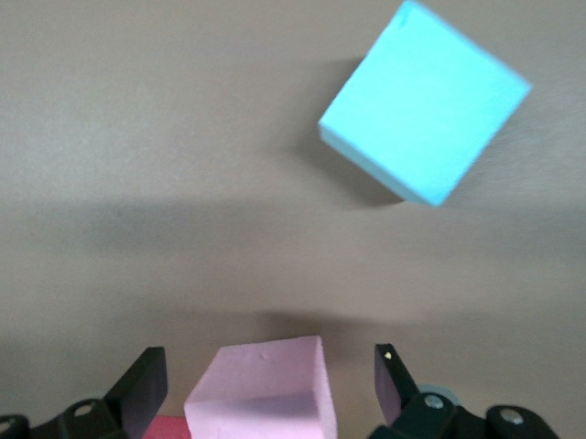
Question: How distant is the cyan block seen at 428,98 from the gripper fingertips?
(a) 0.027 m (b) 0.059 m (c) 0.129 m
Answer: c

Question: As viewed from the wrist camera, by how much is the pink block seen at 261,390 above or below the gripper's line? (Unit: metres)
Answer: down: 0.015 m

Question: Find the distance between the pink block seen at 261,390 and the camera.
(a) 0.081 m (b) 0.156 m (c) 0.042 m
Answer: b

